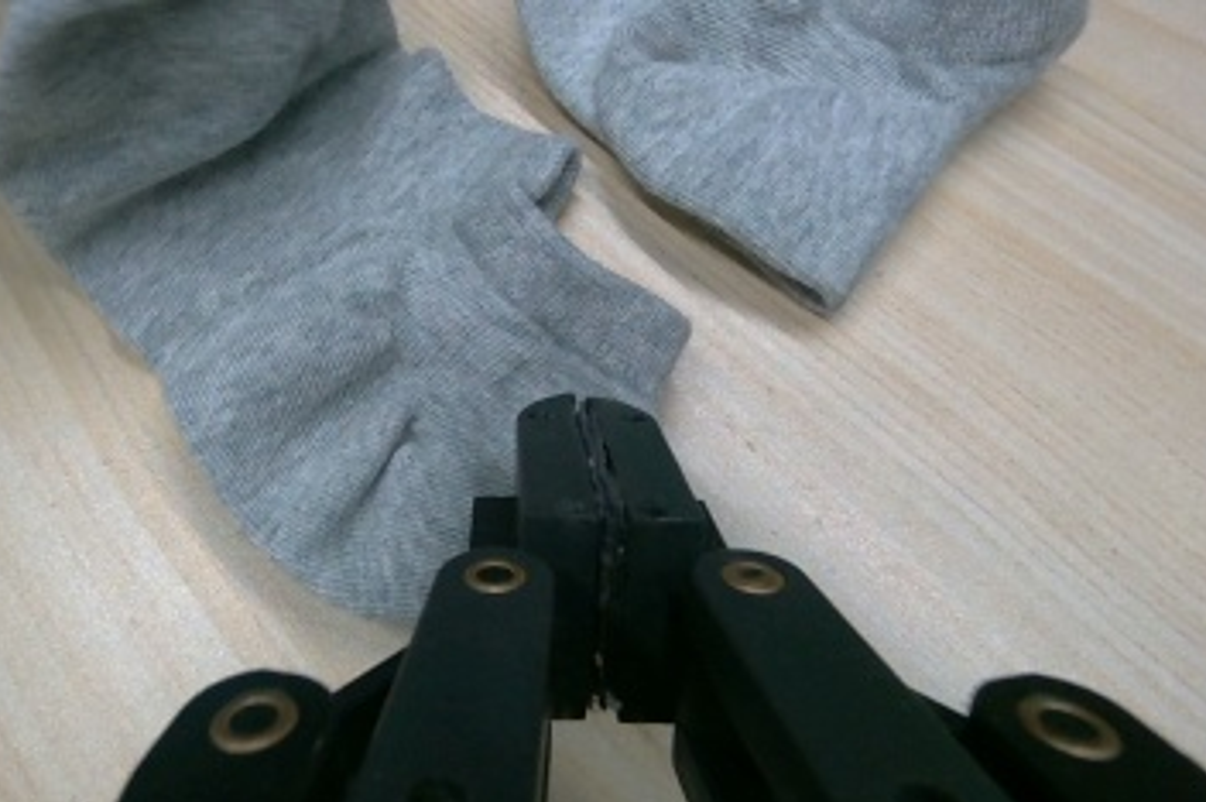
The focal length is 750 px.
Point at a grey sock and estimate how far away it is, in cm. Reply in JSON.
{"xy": [289, 210], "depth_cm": 12.8}
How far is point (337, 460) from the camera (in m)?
0.10
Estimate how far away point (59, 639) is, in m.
0.11
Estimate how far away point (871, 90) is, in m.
0.13
